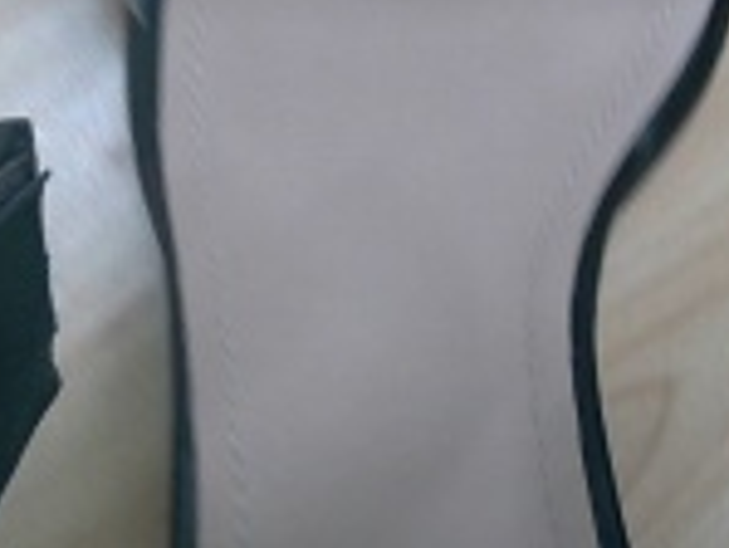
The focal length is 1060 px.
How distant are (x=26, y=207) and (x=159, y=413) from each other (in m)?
0.06

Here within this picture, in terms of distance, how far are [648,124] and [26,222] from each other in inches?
3.30

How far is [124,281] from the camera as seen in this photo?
5.76 inches

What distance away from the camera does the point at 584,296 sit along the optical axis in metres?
0.13

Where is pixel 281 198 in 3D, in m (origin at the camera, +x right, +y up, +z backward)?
(-0.010, 0.009, -0.130)

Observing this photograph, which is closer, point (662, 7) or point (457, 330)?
point (457, 330)

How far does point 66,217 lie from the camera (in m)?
0.15

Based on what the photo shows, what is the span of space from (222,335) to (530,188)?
0.04m

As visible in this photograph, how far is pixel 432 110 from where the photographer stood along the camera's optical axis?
0.14 meters

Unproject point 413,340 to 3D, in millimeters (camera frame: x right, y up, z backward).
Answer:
(6, -7, -124)

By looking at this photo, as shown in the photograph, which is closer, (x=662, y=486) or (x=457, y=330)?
(x=457, y=330)

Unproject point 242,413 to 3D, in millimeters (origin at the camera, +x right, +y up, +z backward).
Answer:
(-13, -15, -117)

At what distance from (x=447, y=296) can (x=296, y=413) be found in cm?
2.4

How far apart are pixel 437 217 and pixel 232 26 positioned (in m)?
0.04

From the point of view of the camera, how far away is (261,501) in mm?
113

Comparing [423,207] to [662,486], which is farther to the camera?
[662,486]

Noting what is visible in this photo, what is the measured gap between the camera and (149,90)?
135mm

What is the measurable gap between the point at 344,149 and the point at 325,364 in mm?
29

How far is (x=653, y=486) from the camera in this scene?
0.509 ft

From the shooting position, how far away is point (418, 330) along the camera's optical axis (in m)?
0.12

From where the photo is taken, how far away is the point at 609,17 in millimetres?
148
